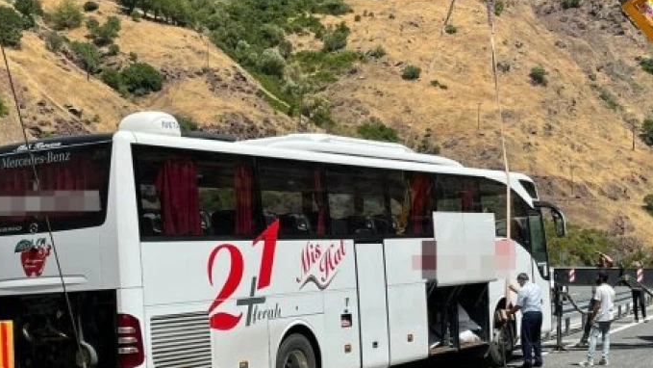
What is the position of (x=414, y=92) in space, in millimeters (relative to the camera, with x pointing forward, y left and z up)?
(75313, -6125, 6284)

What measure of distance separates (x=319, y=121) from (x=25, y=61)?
22.4 meters

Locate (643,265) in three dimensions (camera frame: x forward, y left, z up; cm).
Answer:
(5535, -1621, -416)

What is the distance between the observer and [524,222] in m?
20.6

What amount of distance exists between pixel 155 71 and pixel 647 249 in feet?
101

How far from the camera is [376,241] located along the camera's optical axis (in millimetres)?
15773

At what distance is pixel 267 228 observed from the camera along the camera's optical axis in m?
13.3

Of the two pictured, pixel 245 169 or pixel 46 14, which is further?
pixel 46 14

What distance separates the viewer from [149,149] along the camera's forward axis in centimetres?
1164

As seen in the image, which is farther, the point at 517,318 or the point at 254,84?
the point at 254,84

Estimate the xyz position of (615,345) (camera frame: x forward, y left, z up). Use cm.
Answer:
(2288, -611, -341)

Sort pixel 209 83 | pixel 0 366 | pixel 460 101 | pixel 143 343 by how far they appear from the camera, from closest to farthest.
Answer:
pixel 0 366
pixel 143 343
pixel 209 83
pixel 460 101

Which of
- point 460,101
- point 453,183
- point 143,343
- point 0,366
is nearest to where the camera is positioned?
point 0,366

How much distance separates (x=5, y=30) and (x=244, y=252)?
4395cm

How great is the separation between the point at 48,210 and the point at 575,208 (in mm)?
57855

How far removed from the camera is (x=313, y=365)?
1390cm

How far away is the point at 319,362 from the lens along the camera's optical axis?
1417cm

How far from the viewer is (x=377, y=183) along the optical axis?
15.9 m

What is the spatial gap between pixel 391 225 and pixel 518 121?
192ft

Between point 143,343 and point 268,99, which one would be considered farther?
point 268,99

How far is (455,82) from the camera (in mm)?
77653

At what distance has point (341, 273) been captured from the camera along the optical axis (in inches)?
581

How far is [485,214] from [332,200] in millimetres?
5181
